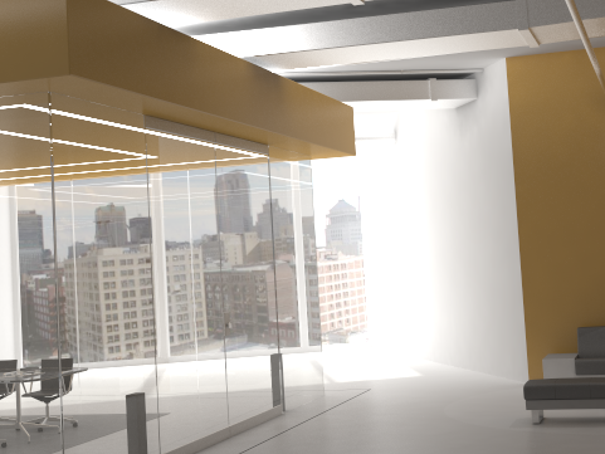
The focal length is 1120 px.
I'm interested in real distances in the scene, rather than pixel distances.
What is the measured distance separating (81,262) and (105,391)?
1138mm

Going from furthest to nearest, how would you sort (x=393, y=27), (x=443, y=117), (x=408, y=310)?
(x=408, y=310) > (x=443, y=117) > (x=393, y=27)

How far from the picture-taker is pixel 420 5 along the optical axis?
11930 mm

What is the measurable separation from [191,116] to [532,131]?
20.4 feet

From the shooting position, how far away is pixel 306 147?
1432 centimetres

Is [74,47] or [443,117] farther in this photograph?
[443,117]

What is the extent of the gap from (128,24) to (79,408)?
3.15 metres

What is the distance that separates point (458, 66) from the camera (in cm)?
1591

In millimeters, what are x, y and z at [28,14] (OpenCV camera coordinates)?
(-2060, -1598, 8336)

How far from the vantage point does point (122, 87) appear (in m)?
9.02

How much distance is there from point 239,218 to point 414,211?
7.63 metres

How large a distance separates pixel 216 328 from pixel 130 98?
10.8ft

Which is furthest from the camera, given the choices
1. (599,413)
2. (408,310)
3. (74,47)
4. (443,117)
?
(408,310)

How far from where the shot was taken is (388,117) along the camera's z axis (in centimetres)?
2115

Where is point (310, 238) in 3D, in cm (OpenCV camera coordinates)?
(10, 15, 1515)

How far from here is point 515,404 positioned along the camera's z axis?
43.6ft

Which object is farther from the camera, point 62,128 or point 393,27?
point 393,27

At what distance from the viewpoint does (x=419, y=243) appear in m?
19.7

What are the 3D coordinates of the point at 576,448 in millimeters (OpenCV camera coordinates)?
(2473, 1991, 10140)

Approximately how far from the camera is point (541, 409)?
11.6 m

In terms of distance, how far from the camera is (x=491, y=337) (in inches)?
652

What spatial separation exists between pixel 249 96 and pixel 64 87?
335 centimetres

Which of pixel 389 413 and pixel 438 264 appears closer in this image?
pixel 389 413
